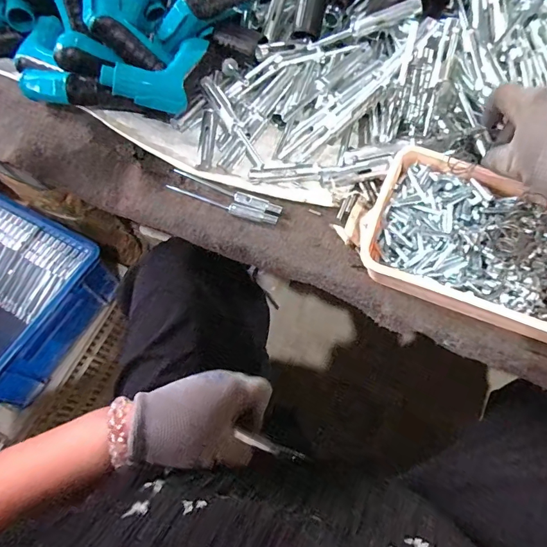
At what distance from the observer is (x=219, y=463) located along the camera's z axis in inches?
14.08

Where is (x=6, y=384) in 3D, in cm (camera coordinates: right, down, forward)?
(-36.7, 14.9, 58.1)

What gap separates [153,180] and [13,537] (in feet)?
1.02

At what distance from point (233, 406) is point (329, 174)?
0.24 metres

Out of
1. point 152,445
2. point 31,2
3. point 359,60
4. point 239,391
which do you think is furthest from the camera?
point 31,2

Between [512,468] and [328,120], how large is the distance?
0.43 m

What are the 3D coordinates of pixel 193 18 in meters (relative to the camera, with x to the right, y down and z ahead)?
(-0.090, -0.288, 0.433)

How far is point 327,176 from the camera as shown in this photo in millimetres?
410

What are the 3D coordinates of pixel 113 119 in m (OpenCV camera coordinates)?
(-0.176, -0.171, 0.437)

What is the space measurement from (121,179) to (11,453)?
0.880 ft

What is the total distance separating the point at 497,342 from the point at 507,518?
20.8 cm

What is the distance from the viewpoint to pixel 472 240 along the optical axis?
1.132 feet

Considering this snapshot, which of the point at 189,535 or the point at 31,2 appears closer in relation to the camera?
the point at 189,535

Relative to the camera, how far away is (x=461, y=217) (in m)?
0.35

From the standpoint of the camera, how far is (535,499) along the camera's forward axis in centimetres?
42.3

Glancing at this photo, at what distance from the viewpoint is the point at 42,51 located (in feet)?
1.64

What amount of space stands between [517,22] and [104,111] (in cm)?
44.7

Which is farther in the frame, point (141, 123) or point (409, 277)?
point (141, 123)

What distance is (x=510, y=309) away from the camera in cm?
32.8

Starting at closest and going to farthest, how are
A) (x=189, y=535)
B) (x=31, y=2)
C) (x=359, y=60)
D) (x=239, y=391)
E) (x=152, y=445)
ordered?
(x=189, y=535) < (x=152, y=445) < (x=239, y=391) < (x=359, y=60) < (x=31, y=2)

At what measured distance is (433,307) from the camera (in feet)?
1.15

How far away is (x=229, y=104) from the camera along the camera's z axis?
0.45 metres

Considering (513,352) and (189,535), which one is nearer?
(189,535)
